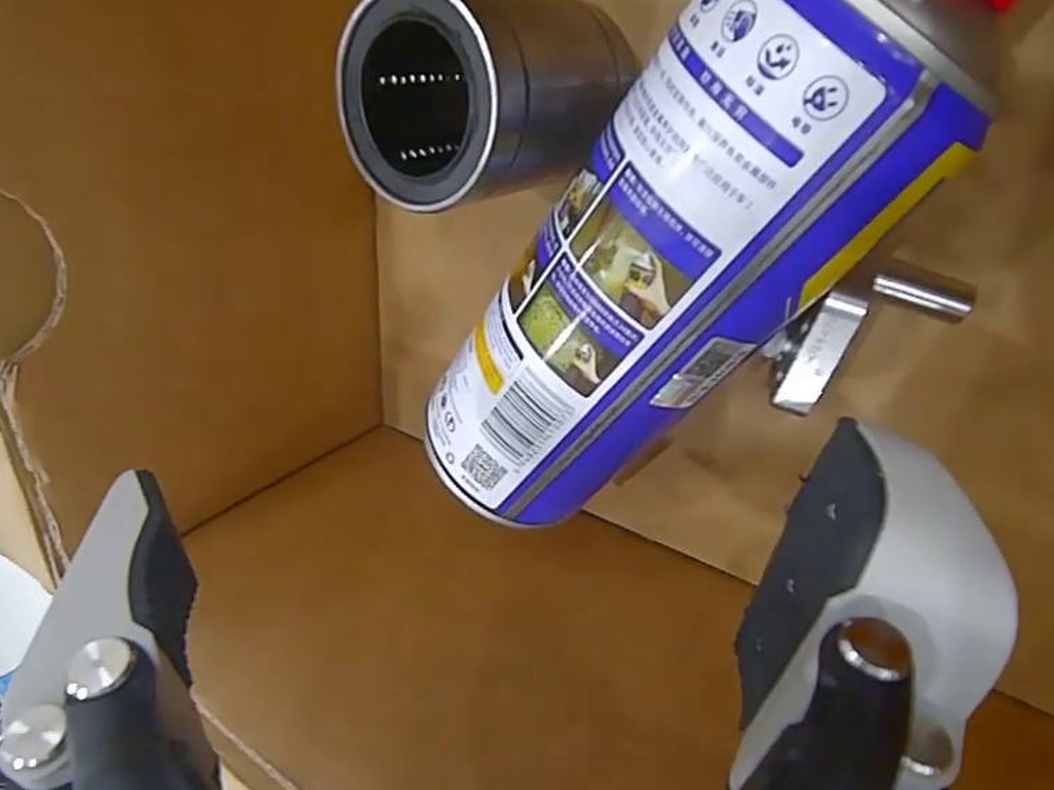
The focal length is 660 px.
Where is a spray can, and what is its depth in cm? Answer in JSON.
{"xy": [826, 75], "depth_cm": 10.9}
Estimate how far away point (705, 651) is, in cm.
20.7
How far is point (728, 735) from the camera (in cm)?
18.3
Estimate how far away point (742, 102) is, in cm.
11.8
